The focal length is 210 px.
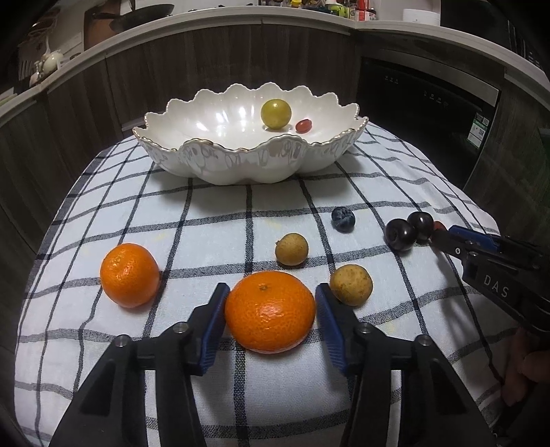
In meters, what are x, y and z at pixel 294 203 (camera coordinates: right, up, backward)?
(0.021, 0.029, -0.196)

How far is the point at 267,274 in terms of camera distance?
0.11m

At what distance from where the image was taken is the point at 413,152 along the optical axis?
0.28 meters

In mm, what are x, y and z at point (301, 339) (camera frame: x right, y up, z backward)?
(14, -51, -94)

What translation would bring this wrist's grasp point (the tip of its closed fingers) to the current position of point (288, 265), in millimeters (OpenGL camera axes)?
(11, 14, -13)

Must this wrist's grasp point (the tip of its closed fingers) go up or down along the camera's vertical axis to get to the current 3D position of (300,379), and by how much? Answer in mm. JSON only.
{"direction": "down", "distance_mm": 45}

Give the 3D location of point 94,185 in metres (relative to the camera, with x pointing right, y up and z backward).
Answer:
(-0.260, 0.070, -0.220)

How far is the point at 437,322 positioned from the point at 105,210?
335 mm

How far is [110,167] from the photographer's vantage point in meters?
0.25

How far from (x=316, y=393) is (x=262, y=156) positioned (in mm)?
158

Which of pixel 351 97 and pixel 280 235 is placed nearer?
pixel 280 235

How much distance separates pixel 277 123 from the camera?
0.28 m

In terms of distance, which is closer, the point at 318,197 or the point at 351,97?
the point at 318,197

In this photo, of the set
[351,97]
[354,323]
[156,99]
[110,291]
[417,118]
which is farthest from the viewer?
[351,97]

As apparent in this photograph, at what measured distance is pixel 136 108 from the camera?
0.58 meters

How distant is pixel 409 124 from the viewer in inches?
19.69

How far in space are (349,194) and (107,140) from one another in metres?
0.95

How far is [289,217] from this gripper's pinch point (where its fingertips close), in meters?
0.07

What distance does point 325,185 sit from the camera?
21.5 cm

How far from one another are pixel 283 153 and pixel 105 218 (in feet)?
0.65

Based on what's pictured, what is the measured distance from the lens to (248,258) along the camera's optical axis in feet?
0.51

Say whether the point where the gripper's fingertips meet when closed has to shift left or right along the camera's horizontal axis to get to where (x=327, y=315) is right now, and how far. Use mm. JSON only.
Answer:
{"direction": "right", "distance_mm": 26}

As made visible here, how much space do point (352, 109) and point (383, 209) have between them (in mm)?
149

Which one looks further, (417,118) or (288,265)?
(417,118)

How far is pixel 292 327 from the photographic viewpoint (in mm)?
89

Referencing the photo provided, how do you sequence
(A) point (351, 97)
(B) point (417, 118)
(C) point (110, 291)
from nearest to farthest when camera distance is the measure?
(C) point (110, 291) < (B) point (417, 118) < (A) point (351, 97)

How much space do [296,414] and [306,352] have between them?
0.04 metres
